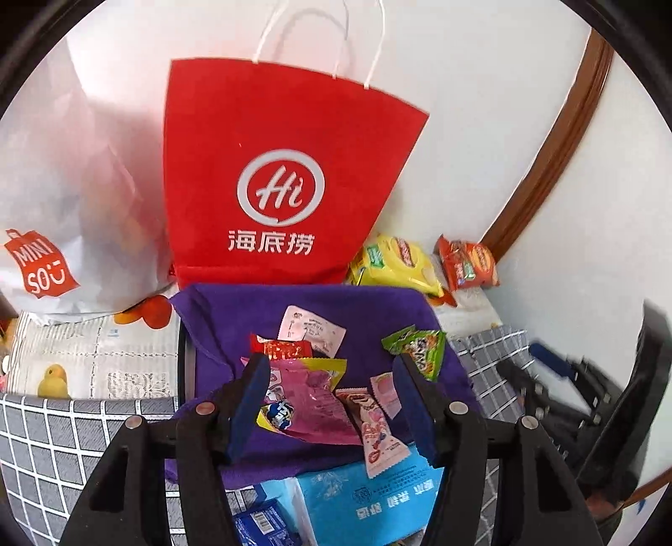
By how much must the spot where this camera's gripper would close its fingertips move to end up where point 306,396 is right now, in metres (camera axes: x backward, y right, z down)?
(-0.064, -0.020, 0.049)

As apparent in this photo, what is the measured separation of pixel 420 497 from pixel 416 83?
0.475 meters

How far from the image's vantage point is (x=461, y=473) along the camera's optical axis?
0.154ft

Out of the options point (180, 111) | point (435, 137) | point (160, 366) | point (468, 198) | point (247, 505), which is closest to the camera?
point (180, 111)

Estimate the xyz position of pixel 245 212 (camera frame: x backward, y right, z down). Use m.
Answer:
(-0.236, -0.084, -0.077)

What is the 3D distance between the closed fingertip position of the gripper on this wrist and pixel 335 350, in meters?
0.177

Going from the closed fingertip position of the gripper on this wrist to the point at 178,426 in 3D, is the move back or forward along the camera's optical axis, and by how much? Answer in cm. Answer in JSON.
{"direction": "back", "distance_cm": 7.1}

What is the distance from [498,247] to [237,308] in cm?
63.7

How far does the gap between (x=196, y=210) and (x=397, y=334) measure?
0.285 metres

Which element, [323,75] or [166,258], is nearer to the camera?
[323,75]

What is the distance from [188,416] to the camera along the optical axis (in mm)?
65

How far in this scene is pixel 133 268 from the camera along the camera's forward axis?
0.220 metres

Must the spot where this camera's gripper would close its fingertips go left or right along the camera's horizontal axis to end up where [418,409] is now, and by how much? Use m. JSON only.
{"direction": "right", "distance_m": 0.031}

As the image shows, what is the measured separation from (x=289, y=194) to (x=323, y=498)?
0.266 meters

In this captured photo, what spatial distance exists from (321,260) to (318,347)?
0.341ft

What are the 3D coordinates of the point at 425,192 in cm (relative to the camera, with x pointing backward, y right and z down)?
(-42.4, 17.1, -18.1)

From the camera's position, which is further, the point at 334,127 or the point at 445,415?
the point at 334,127

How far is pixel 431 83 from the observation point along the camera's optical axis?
25.5 centimetres

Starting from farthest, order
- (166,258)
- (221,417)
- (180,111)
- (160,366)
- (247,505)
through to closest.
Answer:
(166,258) → (160,366) → (247,505) → (180,111) → (221,417)

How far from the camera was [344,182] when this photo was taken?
23.7cm

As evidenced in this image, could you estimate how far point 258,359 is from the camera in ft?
0.339

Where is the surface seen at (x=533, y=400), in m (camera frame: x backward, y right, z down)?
(-0.128, 0.141, 0.077)

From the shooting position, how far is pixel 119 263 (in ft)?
0.650

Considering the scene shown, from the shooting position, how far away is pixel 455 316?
0.435m

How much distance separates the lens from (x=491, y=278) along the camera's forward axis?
532mm

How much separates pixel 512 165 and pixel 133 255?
68.6 centimetres

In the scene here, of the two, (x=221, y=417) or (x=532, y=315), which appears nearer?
(x=221, y=417)
